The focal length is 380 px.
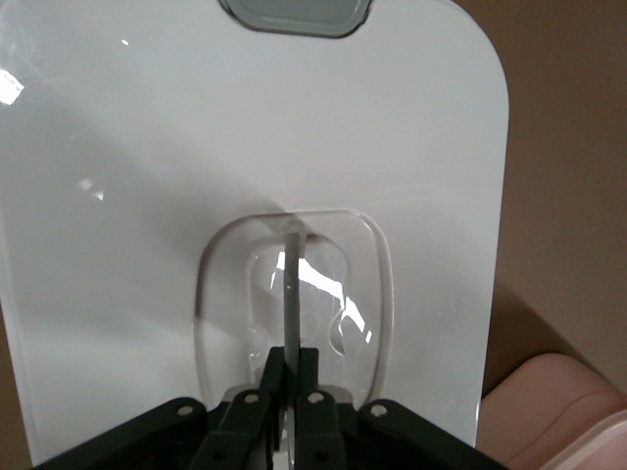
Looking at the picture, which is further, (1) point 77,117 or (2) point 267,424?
(1) point 77,117

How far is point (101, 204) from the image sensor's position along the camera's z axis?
0.146 m

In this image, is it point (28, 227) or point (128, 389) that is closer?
point (28, 227)

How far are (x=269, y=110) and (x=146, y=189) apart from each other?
0.059 m

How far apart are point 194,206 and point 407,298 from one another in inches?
4.44

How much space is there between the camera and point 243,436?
93mm

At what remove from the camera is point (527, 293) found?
1.453 ft

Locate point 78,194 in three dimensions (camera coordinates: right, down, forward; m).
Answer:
(-0.090, -0.017, 0.143)

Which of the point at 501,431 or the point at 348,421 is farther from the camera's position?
the point at 501,431

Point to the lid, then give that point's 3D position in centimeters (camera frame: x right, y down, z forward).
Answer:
(147, 197), at (-6.7, -1.7, 15.0)

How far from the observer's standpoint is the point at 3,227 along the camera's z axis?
0.136m

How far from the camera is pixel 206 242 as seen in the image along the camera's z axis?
16.0cm

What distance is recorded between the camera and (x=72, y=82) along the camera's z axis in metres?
0.134

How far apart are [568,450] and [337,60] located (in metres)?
0.379

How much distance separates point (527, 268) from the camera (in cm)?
43.5

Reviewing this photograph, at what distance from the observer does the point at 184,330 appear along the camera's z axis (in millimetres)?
164

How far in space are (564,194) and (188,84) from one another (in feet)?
1.379

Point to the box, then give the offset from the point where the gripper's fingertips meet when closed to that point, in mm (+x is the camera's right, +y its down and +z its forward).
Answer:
(559,411), offset (250, 108, 206)

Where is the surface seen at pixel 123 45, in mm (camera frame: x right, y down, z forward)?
(-69, -69, 134)
